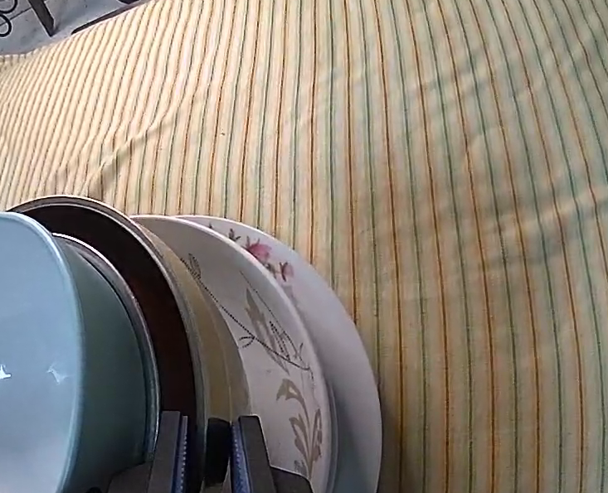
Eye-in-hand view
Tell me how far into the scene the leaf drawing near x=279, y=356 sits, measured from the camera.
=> Approx. 177 mm.
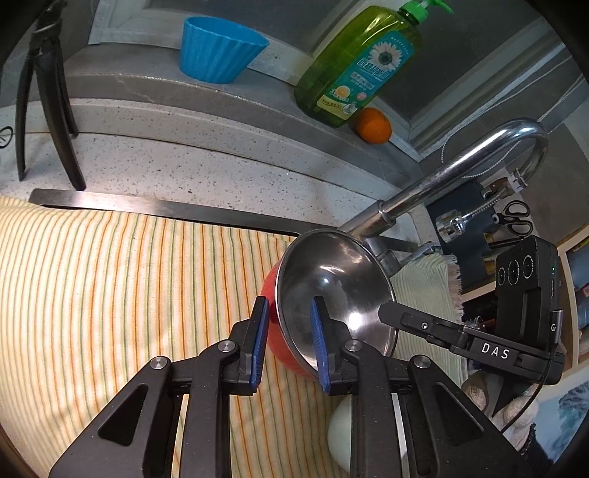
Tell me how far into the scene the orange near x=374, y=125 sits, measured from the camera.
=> Approx. 316 mm.
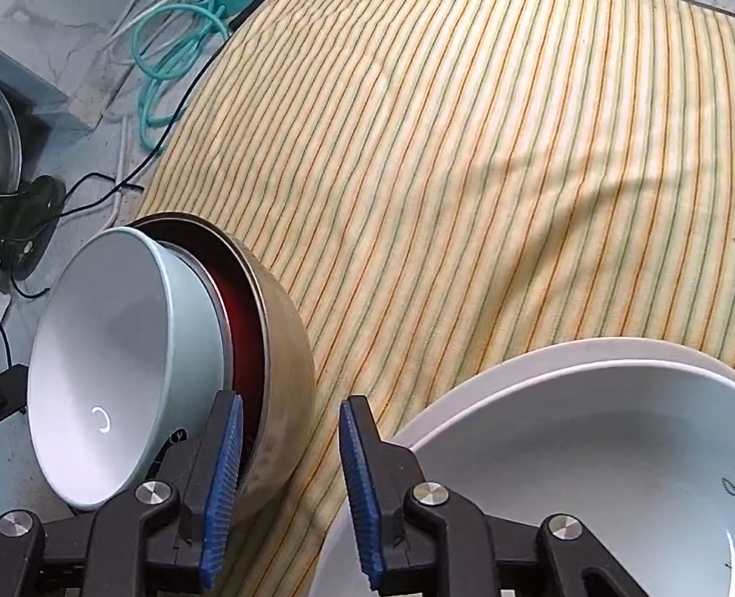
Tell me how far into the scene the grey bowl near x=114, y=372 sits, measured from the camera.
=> Approx. 160 mm.
